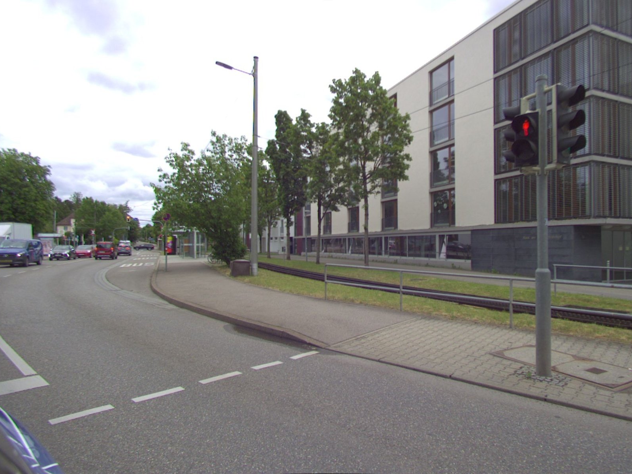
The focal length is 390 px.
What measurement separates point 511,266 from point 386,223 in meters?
13.8

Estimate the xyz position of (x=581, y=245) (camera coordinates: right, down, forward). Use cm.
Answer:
(1085, 36, 1575)

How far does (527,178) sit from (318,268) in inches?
501

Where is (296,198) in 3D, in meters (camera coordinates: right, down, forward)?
(-1.63, -3.10, 32.78)

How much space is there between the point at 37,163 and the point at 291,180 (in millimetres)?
59688

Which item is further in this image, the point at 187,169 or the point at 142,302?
the point at 187,169

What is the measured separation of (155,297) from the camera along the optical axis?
12.1m

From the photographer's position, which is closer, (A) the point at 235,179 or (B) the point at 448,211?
(A) the point at 235,179

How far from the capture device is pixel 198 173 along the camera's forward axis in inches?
772

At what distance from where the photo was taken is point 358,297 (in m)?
10.5

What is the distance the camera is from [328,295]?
11070mm

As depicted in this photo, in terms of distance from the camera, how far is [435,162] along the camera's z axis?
28770 millimetres

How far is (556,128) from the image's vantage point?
4.20 m

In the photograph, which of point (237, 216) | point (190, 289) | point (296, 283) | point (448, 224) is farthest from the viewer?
point (448, 224)

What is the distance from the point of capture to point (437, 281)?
15635mm

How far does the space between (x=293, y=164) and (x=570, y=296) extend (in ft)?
79.1

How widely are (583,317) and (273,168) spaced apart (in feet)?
91.3

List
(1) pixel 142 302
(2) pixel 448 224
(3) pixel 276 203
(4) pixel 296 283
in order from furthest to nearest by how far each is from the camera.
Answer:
(3) pixel 276 203 → (2) pixel 448 224 → (4) pixel 296 283 → (1) pixel 142 302

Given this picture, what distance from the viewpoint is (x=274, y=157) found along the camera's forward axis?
32632 mm

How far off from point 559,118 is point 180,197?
59.8ft

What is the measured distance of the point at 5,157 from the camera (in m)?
72.0

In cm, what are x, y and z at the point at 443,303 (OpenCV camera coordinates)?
(320, 163, 982)
